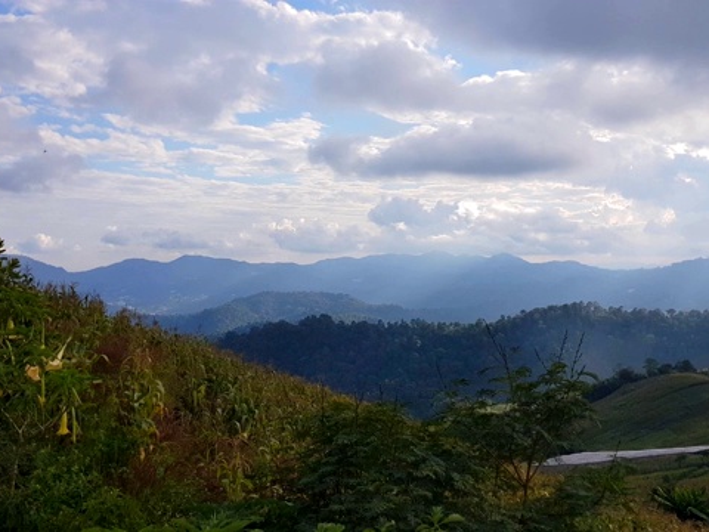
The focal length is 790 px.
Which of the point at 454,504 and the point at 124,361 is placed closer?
the point at 454,504

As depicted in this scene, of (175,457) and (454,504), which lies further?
(175,457)

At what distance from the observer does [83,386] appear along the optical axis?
19.7 feet

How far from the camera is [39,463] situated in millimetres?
5015

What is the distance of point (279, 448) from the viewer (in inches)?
325

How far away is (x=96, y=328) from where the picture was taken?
8.71 m

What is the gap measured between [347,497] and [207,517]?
0.86m

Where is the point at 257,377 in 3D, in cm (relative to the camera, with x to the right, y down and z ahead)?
(-139, 160, 1138)

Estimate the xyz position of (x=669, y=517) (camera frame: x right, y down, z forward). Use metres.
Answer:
(4.89, 3.91, 12.27)

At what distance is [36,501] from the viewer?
4675 mm

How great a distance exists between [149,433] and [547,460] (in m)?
3.47

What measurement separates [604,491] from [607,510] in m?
0.15

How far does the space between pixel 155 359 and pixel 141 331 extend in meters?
1.28

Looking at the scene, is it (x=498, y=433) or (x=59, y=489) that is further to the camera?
(x=498, y=433)

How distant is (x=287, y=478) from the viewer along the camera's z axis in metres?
6.01

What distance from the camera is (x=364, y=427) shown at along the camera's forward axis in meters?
5.37

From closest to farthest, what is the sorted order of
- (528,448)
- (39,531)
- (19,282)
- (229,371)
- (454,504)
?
(39,531) < (454,504) < (528,448) < (19,282) < (229,371)

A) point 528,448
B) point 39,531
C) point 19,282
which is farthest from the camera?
point 19,282

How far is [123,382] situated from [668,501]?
10874 millimetres

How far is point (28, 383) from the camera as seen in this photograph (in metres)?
5.81

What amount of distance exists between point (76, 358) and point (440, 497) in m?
3.36

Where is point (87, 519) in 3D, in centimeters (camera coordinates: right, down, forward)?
(-147, 140, 437)

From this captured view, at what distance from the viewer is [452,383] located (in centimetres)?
657
